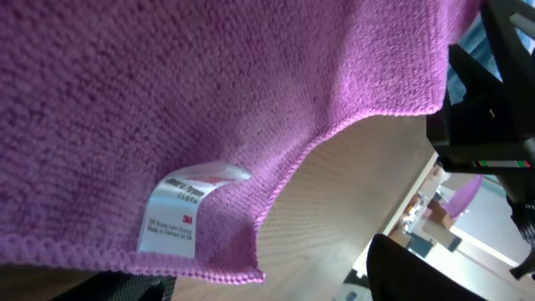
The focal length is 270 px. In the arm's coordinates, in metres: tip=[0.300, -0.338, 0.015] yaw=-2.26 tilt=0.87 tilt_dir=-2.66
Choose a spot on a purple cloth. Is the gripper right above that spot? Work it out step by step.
Purple cloth: pixel (153, 87)
Going straight down, the gripper lands at: (234, 218)
Error right in the picture ≈ -0.012 m
Error up in the picture ≈ 0.059 m
Picture right, in the arm's axes = (cos(yaw), sin(yaw)) = (cos(-2.26), sin(-2.26)) = (-0.636, -0.772)
Picture up, in the arm's axes = (-sin(yaw), cos(yaw)) = (0.772, -0.636)
Move = error right · picture right + error up · picture up = -0.012 · (-0.636, -0.772) + 0.059 · (0.772, -0.636) = (0.053, -0.028) m
Goal = tip + move = (0.300, -0.338) + (0.053, -0.028) = (0.353, -0.366) m
Length of the move = √(0.053² + (-0.028)²) = 0.060 m
Lined up (within 0.02 m)? 0.060 ≥ 0.02, so no
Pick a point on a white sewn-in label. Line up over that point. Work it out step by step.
White sewn-in label: pixel (179, 193)
Going straight down, the gripper lands at: (234, 218)
Error right in the picture ≈ -0.015 m
Error up in the picture ≈ 0.025 m
Picture right, in the arm's axes = (cos(yaw), sin(yaw)) = (cos(-2.26), sin(-2.26)) = (-0.636, -0.772)
Picture up, in the arm's axes = (-sin(yaw), cos(yaw)) = (0.772, -0.636)
Move = error right · picture right + error up · picture up = -0.015 · (-0.636, -0.772) + 0.025 · (0.772, -0.636) = (0.029, -0.004) m
Goal = tip + move = (0.300, -0.338) + (0.029, -0.004) = (0.329, -0.342) m
Length of the move = √(0.029² + (-0.004)²) = 0.029 m
Lined up before the move (within 0.02 m)? 0.029 ≥ 0.02, so no
